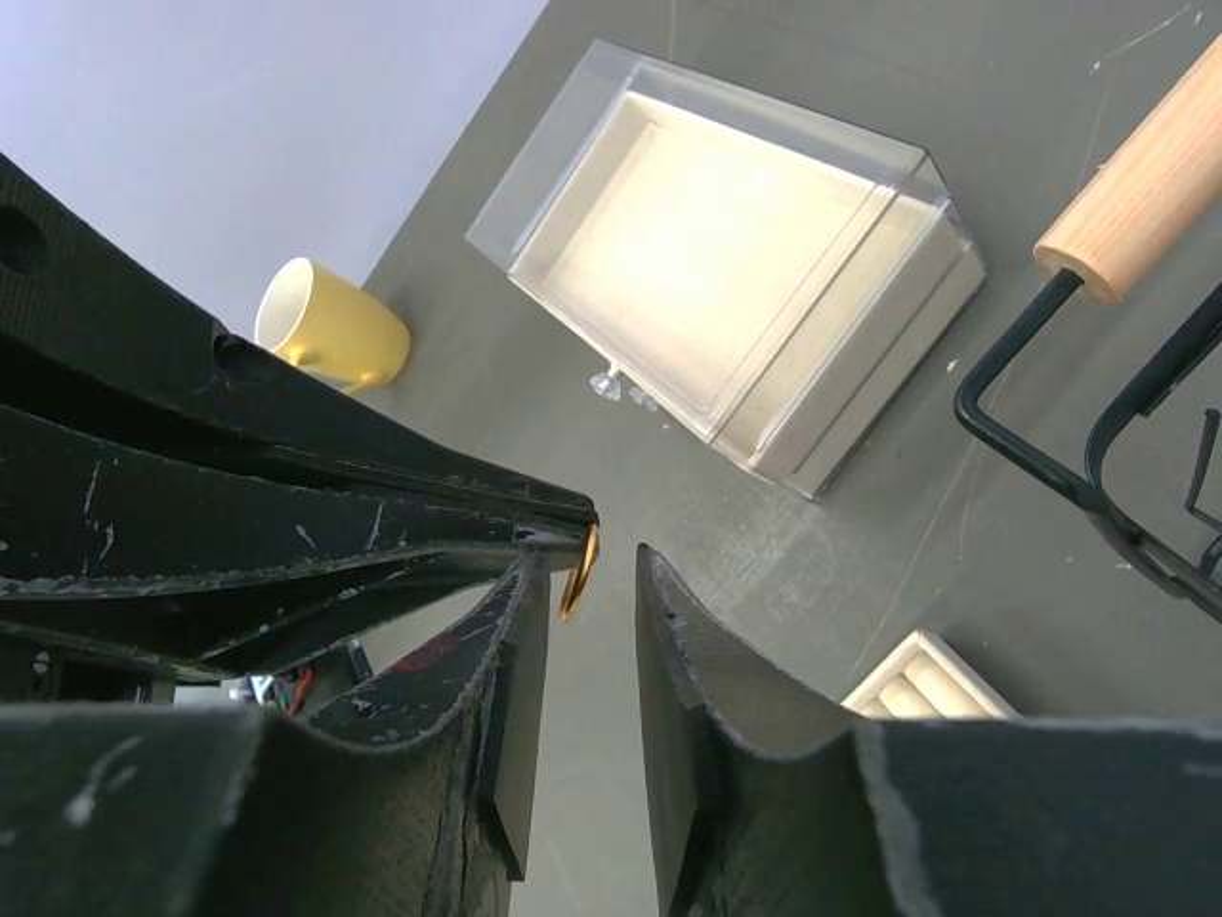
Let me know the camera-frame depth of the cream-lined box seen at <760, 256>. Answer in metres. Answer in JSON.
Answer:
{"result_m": 0.376}
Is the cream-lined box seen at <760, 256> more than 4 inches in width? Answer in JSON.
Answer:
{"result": true}
